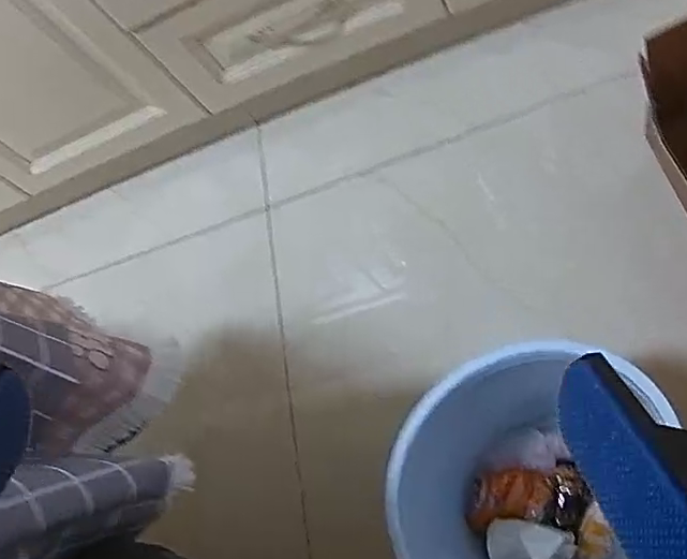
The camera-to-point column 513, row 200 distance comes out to 0.869 m.
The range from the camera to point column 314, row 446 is 0.857 m.
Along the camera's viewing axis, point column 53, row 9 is 0.759 m out.
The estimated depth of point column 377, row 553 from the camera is 0.776 m.
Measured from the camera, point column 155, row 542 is 0.884 m away.
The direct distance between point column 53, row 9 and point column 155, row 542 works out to 0.758 m.
